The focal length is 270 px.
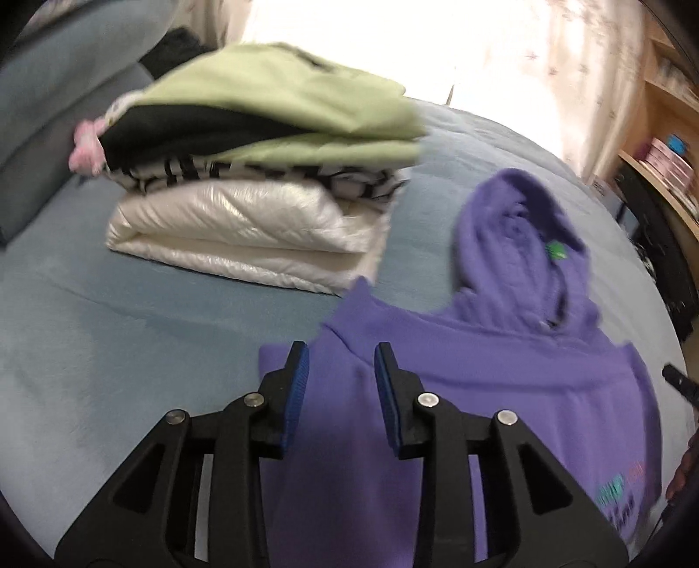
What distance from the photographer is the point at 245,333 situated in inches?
7.69

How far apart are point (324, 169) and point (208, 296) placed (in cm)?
14.1

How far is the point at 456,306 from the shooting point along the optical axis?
0.221 metres

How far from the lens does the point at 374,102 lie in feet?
0.496

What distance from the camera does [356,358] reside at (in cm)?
18.1

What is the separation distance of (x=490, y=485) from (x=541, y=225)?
42.1 centimetres

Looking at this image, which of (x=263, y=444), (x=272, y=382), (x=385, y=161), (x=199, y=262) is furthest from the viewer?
(x=199, y=262)

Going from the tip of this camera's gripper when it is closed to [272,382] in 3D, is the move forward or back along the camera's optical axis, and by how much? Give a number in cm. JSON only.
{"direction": "back", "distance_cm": 4.0}

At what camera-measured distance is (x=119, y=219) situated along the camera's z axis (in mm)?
195

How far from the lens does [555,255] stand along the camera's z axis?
0.299 m

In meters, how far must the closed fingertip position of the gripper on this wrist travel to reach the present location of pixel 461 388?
0.097

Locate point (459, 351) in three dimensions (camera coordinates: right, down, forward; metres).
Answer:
(0.087, 0.051, 0.186)

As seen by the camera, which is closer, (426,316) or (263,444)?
(263,444)

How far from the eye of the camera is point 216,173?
177 millimetres

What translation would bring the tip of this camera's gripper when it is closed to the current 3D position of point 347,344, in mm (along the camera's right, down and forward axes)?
(2, 9, 59)

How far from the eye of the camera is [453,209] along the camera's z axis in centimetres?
35.7

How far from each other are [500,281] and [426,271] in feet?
0.301

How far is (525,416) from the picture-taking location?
15.2cm

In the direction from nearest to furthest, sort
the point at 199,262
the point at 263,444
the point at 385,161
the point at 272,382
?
1. the point at 263,444
2. the point at 272,382
3. the point at 385,161
4. the point at 199,262

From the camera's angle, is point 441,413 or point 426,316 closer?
point 441,413

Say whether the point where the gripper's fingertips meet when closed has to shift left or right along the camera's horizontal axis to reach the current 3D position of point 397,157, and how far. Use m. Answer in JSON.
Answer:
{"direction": "right", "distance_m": 0.034}

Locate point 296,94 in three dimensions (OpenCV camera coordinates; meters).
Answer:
(-0.034, -0.132, 0.155)

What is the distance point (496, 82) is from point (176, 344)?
1456 millimetres

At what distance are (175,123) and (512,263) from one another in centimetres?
37.4

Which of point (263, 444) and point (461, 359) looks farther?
point (461, 359)

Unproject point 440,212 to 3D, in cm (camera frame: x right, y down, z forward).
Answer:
(13.1, -9.7, 34.6)

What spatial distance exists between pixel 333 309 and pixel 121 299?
20.2 cm
